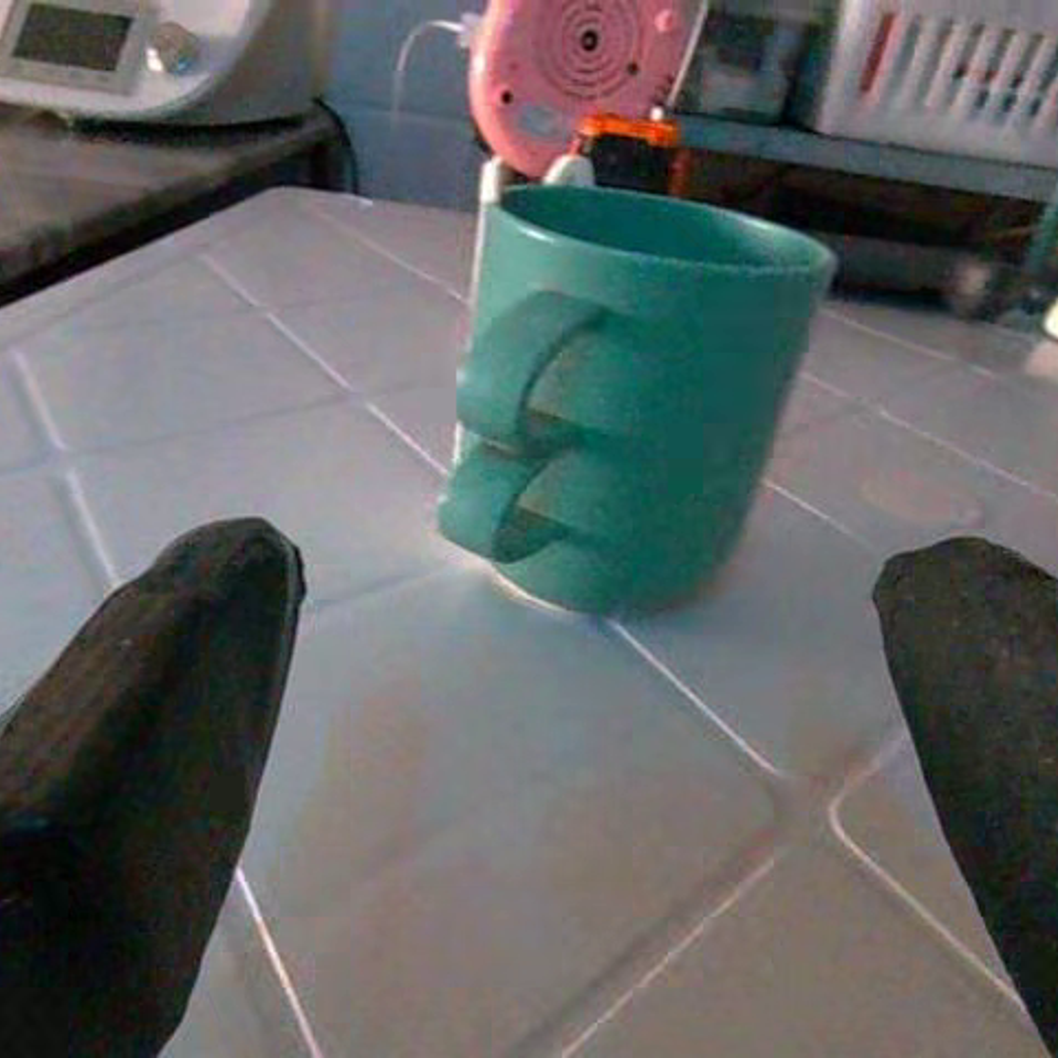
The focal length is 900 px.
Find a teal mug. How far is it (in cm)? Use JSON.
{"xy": [640, 325], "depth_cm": 17.6}
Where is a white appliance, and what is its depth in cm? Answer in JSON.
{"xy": [122, 60], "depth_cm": 69.3}
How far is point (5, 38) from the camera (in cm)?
70.7
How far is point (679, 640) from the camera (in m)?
0.218
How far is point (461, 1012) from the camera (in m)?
0.130
